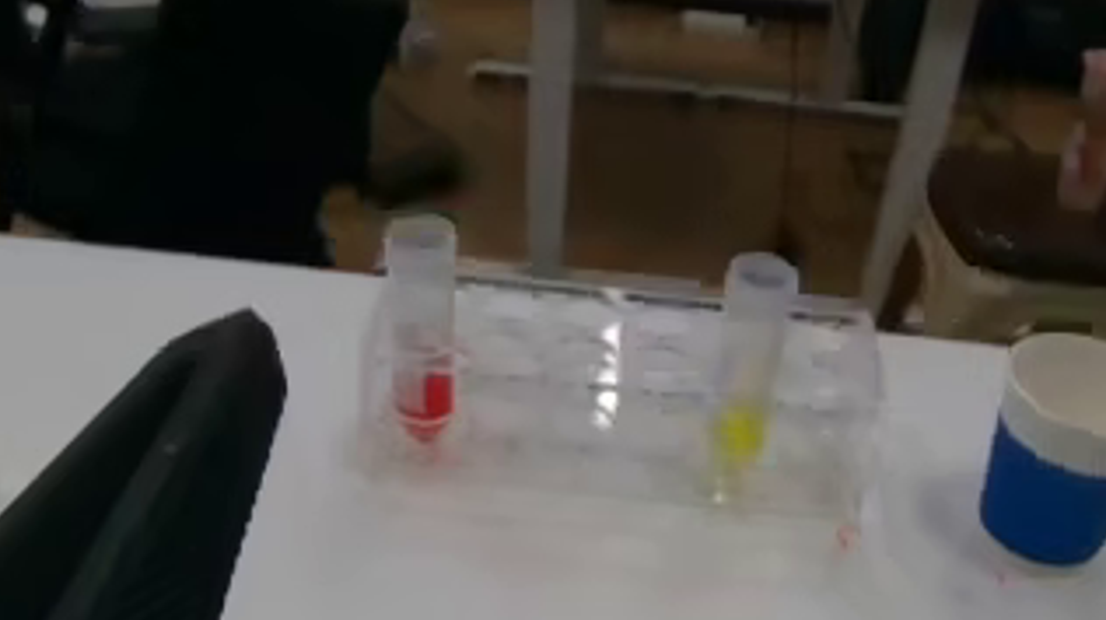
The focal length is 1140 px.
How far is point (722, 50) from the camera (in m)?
3.08
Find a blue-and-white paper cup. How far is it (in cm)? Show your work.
Position in the image: (1083, 429)
Edges: (1054, 566), (1098, 342)
Apparent span = sqrt((1098 - 1054)^2 + (566 - 342)^2) = 228 px
True span: about 10.4 cm
Distance from the camera = focal length * true span / apparent span = 1140 * 10.4 / 228 = 52.0 cm
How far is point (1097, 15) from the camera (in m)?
3.06
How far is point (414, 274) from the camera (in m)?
0.49
